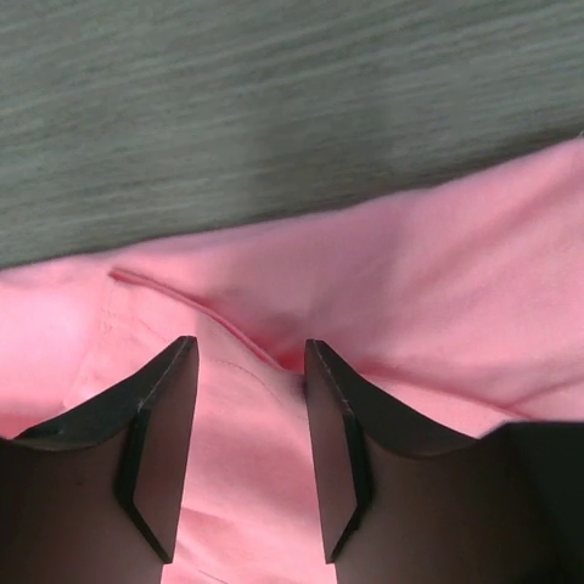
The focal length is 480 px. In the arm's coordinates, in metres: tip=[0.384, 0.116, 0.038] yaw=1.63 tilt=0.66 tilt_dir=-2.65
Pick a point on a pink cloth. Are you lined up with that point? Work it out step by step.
Pink cloth: at (483, 295)
Going straight down, the gripper lands at: (260, 335)
Error right in the picture ≈ 0.066 m
Error up in the picture ≈ 0.021 m
Picture right, in the arm's axes = (cos(yaw), sin(yaw)) = (cos(1.63), sin(1.63)) = (-0.059, 0.998)
Picture up, in the arm's axes = (-sin(yaw), cos(yaw)) = (-0.998, -0.059)
Move = error right * picture right + error up * picture up = 0.066 * (-0.059, 0.998) + 0.021 * (-0.998, -0.059) = (-0.025, 0.065) m
Goal = tip + move = (0.384, 0.116) + (-0.025, 0.065) = (0.359, 0.181) m
Distance to move = sqrt((-0.025)^2 + 0.065^2) = 0.070 m
Lined up (within 0.02 m)? 0.070 >= 0.02, so no
